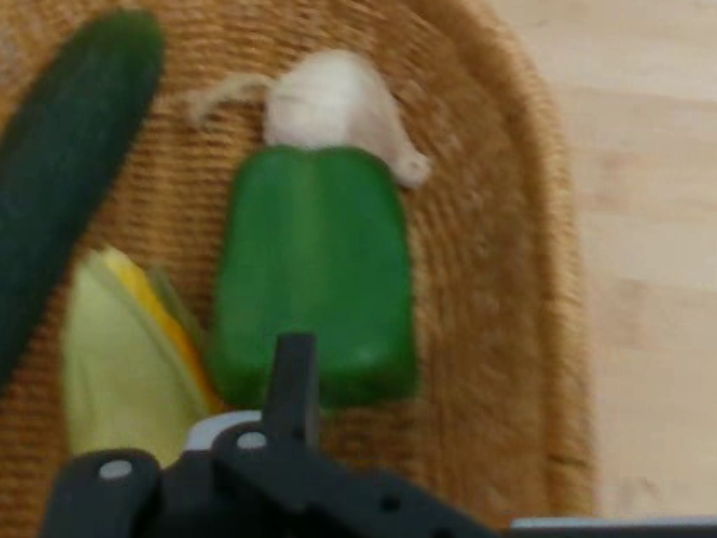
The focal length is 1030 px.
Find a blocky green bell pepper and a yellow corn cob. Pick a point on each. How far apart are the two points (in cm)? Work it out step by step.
Blocky green bell pepper: pixel (314, 272), depth ~ 28.8 cm
Yellow corn cob: pixel (122, 359), depth ~ 30.1 cm
Difference across the image ~ 6.2 cm
Depth difference = 30.1 - 28.8 = 1.3 cm
Total distance = sqrt(difference across the image**2 + depth difference**2) = sqrt(6.2**2 + 1.3**2) = 6.3 cm
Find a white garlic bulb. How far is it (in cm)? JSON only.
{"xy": [326, 106], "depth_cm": 32.2}
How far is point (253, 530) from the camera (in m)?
0.131
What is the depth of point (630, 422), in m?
0.341
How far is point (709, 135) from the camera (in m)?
0.372
